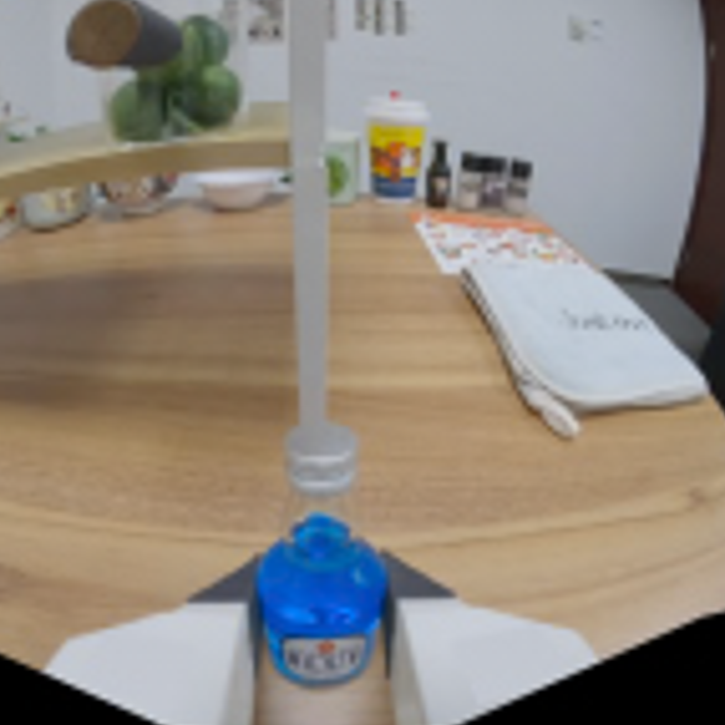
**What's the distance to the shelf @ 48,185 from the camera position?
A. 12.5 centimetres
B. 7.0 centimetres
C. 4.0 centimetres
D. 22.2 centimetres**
A.

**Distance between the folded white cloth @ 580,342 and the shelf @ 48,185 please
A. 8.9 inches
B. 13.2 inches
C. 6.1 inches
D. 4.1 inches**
B.

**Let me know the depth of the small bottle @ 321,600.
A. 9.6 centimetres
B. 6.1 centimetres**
A.

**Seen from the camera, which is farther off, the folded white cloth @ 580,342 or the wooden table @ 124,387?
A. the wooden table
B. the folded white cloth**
B.

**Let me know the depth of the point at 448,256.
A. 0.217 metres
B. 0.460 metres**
B.

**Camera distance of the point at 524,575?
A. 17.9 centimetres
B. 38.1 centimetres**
A.

